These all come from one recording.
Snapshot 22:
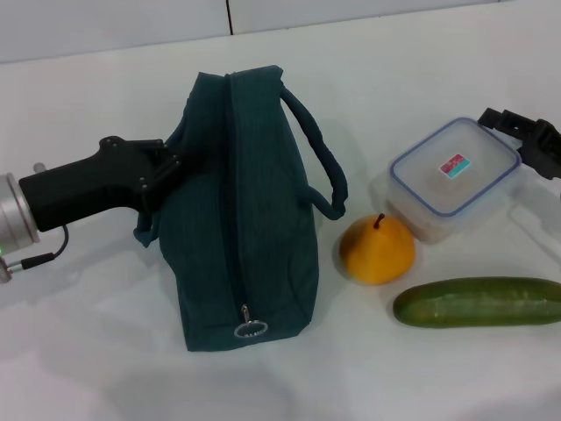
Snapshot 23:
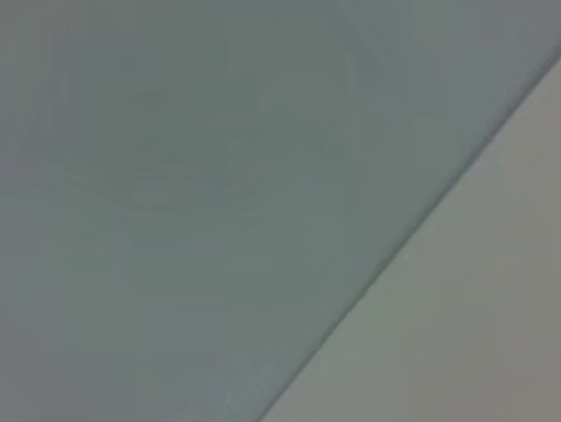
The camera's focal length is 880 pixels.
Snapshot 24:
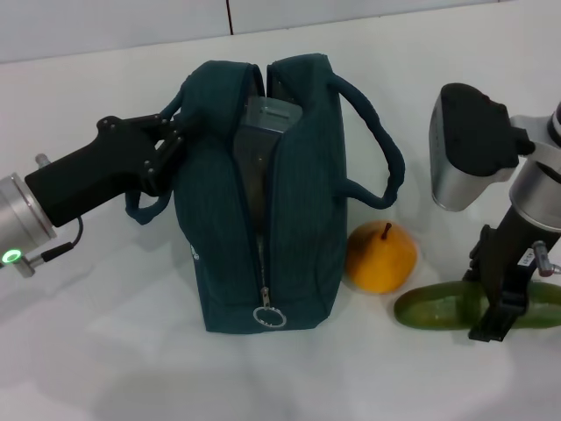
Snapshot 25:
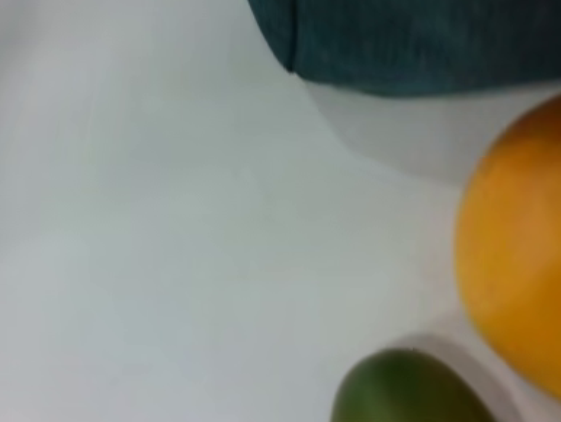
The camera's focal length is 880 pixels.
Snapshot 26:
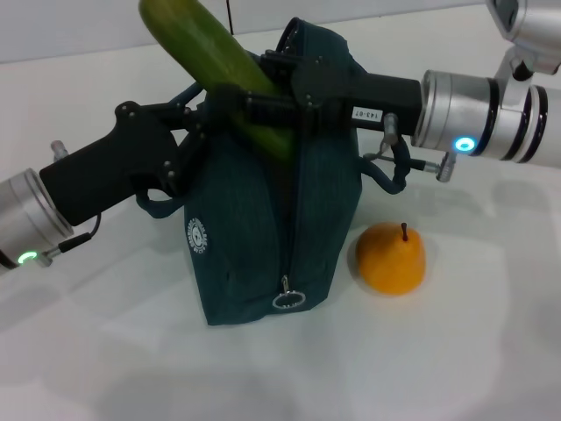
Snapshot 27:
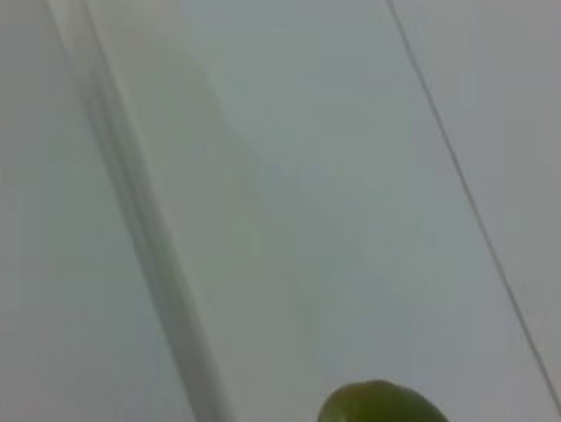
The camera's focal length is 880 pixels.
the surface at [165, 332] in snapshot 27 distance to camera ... 44.6 inches
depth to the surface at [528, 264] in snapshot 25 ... 6.3 inches
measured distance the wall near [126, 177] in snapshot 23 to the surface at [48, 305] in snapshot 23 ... 3.3 inches
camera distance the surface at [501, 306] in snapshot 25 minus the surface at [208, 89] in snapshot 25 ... -2.3 inches
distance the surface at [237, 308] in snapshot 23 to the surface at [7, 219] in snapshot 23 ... 4.8 inches
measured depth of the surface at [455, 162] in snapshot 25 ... 8.3 inches
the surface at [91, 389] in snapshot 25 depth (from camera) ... 9.2 inches
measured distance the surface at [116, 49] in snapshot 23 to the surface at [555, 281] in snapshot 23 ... 8.0 inches
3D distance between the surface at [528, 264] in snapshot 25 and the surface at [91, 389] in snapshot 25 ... 4.9 inches
